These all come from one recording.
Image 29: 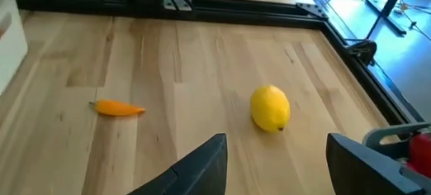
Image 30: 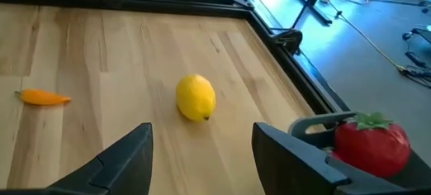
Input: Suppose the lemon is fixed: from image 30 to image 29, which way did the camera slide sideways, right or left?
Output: left
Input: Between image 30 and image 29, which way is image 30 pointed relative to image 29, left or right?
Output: right
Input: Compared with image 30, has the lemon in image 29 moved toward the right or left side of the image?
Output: right
